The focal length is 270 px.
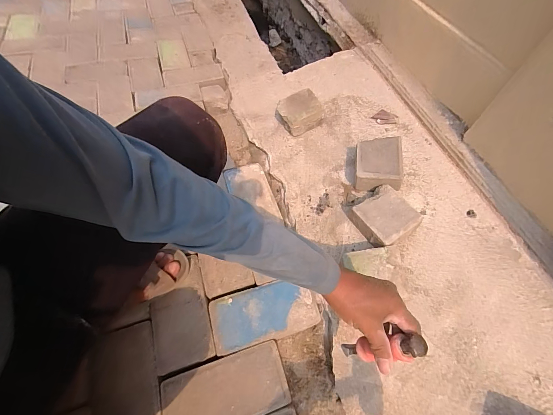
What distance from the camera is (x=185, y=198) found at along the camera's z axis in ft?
0.92

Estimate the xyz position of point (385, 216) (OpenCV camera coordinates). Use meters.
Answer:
(0.226, 0.018, 0.556)

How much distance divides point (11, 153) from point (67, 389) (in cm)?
47.0

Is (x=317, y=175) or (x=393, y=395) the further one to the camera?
(x=317, y=175)

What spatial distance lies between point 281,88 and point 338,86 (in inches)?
7.10

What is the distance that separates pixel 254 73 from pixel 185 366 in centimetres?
89.2

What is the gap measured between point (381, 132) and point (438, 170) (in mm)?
179

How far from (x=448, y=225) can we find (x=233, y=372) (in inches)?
21.12

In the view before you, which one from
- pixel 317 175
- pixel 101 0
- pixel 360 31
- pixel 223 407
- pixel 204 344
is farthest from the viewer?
pixel 101 0

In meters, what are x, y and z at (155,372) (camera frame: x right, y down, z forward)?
(-0.211, 0.288, 0.492)

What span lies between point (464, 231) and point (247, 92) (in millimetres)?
752

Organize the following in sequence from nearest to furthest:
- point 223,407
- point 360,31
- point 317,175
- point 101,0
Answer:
point 223,407 < point 317,175 < point 360,31 < point 101,0

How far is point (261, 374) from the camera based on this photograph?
19.05 inches

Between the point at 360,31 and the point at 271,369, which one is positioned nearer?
the point at 271,369

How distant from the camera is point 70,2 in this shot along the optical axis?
1.22 metres

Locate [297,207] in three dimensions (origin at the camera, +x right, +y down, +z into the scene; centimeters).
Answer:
(5.3, -0.1, 66.6)

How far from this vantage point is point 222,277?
58.3 cm

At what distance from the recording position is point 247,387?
47.4cm

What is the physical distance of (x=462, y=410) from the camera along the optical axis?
1.471 ft

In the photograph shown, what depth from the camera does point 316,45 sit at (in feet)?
4.14

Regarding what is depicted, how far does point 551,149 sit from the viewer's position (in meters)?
0.54

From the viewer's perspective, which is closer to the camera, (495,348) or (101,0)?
(495,348)

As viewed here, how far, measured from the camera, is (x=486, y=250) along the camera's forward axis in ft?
1.85
